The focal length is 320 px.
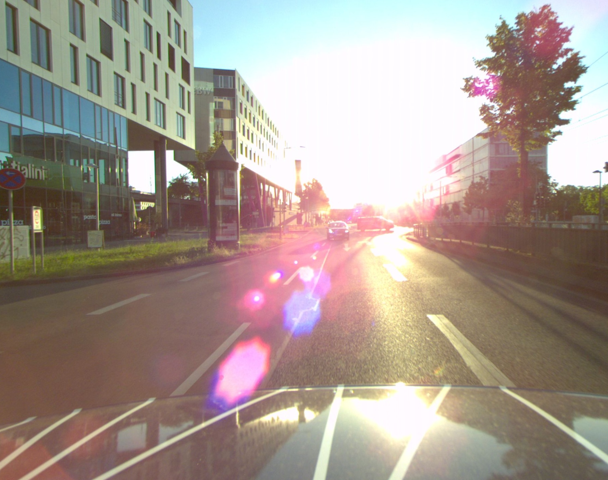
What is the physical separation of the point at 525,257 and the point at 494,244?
5.38ft

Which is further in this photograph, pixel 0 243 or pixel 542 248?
pixel 0 243

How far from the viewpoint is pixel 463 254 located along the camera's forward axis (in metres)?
11.9

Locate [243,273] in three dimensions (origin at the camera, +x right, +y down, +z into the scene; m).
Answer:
(-1.92, 1.10, 10.88)

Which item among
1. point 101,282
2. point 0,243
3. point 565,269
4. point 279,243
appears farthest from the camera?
point 279,243

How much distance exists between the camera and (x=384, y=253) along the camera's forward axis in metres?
14.9

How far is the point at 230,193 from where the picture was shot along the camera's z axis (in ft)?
51.4

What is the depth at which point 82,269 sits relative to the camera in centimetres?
1105

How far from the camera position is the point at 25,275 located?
1030cm

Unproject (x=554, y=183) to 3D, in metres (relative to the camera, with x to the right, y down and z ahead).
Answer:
(58.06, -12.97, 65.83)

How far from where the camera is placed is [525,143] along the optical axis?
358 inches

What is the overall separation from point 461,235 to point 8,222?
24402mm

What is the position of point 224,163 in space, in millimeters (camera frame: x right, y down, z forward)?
(-3639, -3645, 15392)

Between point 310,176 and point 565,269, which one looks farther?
point 310,176

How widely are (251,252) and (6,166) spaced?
49.4 feet

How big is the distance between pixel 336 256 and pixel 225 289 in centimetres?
733

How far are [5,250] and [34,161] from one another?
11.7 m

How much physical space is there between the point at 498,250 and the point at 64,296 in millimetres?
12378

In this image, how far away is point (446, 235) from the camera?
51.7 ft

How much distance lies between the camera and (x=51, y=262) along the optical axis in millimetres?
12993

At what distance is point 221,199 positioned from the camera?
15.4 m

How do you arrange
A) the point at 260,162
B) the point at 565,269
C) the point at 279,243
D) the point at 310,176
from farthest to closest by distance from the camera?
the point at 310,176 > the point at 260,162 > the point at 279,243 > the point at 565,269

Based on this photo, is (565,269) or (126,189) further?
(126,189)
